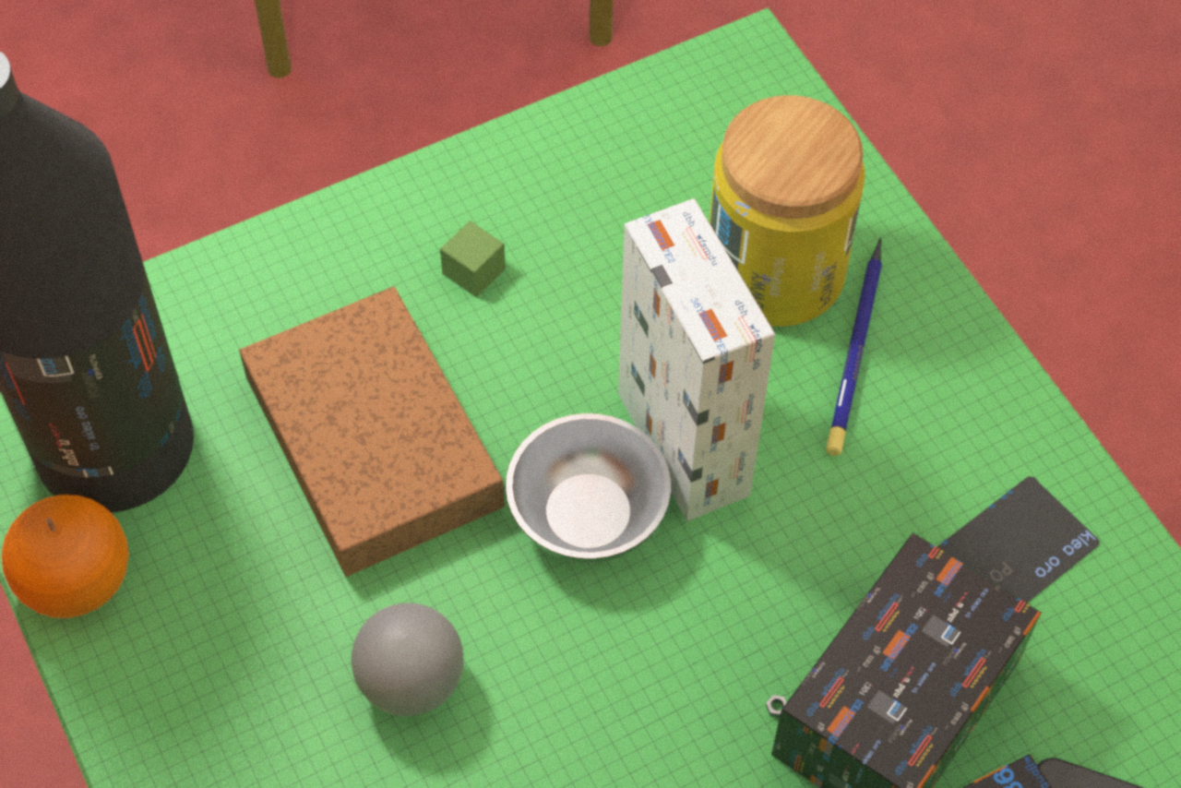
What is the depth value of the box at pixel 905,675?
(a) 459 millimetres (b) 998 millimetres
(b)

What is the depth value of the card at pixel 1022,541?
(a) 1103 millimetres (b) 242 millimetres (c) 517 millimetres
(a)

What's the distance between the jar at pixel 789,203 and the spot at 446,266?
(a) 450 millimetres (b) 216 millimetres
(b)

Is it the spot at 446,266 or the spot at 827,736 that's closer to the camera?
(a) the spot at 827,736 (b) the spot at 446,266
(a)

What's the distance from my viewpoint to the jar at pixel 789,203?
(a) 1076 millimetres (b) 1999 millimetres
(a)

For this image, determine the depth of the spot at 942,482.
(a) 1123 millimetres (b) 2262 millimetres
(a)

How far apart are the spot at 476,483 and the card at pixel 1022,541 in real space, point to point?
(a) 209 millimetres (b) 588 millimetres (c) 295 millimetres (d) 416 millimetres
(c)

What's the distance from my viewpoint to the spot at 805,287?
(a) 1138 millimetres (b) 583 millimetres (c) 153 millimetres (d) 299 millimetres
(a)

